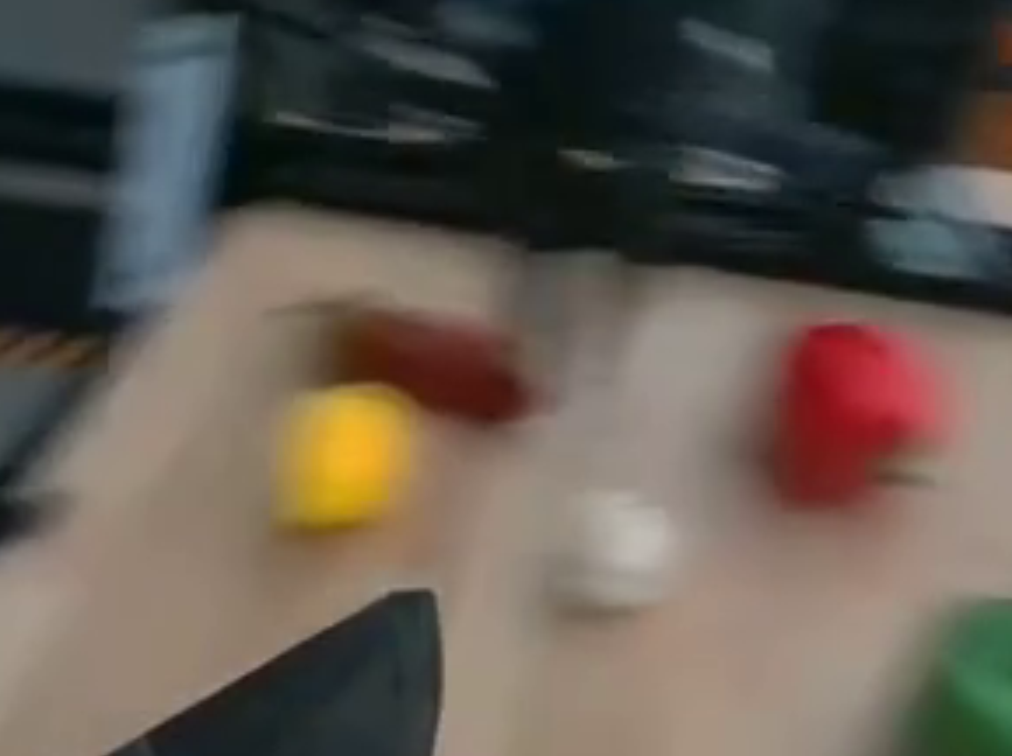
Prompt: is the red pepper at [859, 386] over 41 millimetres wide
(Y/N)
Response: Y

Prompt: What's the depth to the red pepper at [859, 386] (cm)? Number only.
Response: 49.9

